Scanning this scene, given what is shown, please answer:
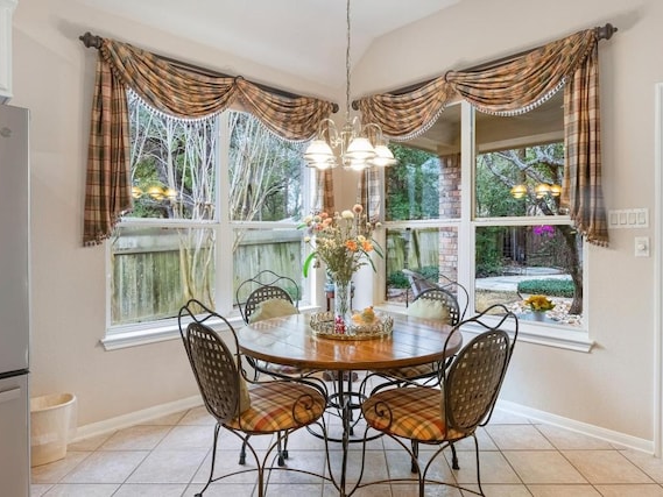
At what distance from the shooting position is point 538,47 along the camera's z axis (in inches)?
117

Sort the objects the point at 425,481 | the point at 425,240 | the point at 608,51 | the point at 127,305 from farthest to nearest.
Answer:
the point at 425,240 > the point at 127,305 > the point at 608,51 > the point at 425,481

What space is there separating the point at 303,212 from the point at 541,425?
2.66m

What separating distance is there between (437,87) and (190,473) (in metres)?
3.18

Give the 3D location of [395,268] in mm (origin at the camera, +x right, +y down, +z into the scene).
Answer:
(615, 189, 4134)

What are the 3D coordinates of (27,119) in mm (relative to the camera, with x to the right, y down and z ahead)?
(-1312, -559, 1924)

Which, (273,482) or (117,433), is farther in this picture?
(117,433)

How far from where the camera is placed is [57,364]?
109 inches

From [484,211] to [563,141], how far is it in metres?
0.75

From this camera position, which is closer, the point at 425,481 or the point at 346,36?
the point at 425,481

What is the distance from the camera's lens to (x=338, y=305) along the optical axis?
2.56 meters

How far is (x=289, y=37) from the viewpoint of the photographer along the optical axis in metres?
3.68

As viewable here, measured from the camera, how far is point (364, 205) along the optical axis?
13.4 feet

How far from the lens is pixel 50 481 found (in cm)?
234

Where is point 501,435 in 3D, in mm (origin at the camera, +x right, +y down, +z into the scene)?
(1110, 1223, 2796)

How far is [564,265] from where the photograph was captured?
298cm

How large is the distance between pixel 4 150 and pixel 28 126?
16 cm

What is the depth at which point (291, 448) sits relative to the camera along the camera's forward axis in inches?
105

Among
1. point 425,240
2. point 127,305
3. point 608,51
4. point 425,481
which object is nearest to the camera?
point 425,481

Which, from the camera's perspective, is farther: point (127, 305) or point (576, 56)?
point (127, 305)

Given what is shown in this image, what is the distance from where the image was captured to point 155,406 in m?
3.16

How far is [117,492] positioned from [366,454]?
133 centimetres

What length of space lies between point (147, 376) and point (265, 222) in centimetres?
155
